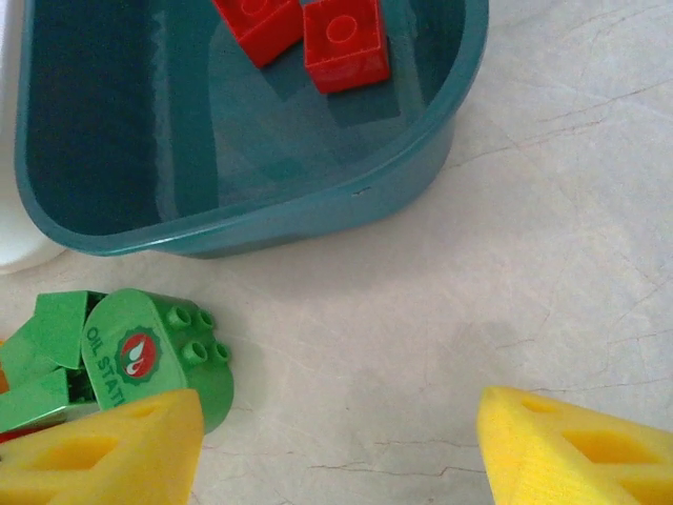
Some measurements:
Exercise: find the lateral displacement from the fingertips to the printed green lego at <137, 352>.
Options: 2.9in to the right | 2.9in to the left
2.9in to the left
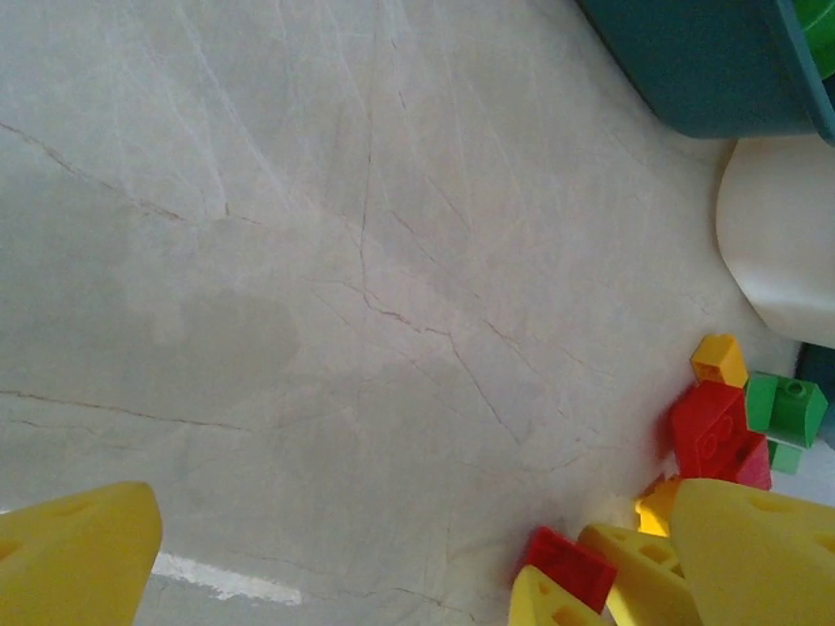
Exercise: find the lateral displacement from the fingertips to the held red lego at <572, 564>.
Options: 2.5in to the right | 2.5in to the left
2.5in to the right
